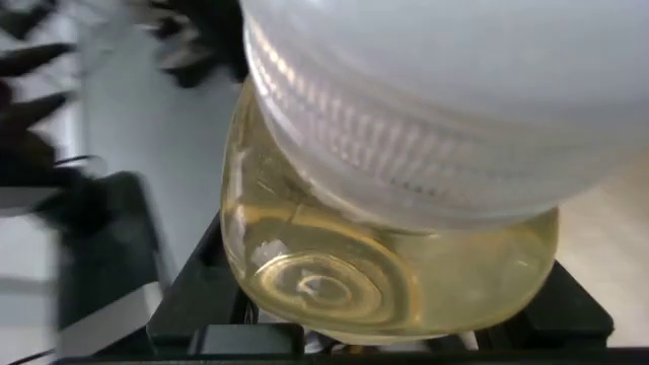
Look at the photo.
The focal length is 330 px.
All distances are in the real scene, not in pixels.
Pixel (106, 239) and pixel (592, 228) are 610 mm apart.
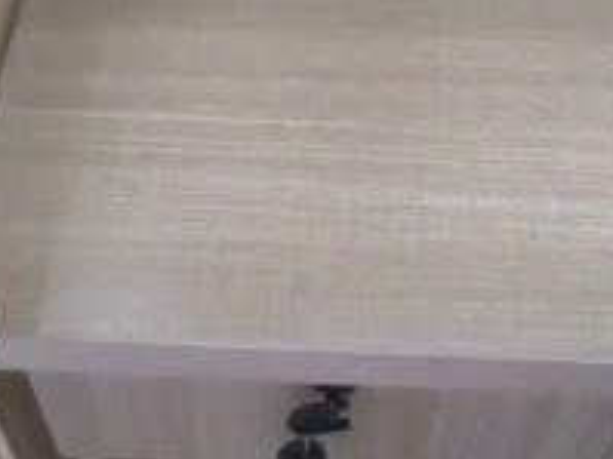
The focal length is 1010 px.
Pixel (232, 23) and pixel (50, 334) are 211 mm apart.
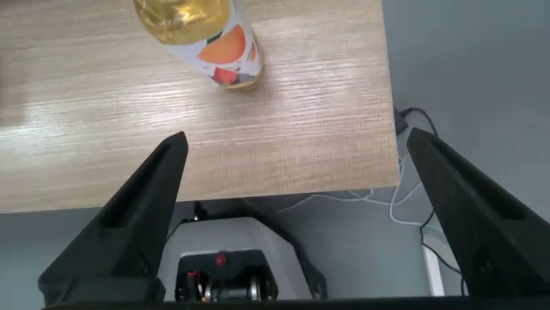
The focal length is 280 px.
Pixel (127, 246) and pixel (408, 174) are 1082 mm apart.
